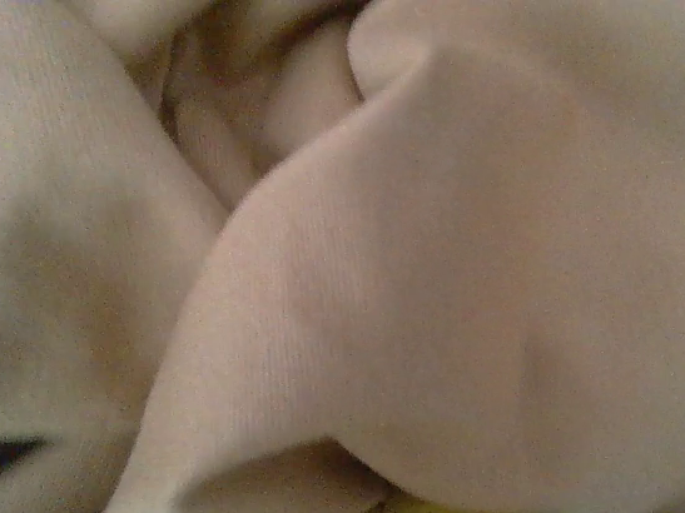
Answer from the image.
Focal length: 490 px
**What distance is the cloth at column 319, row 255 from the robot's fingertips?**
55 mm

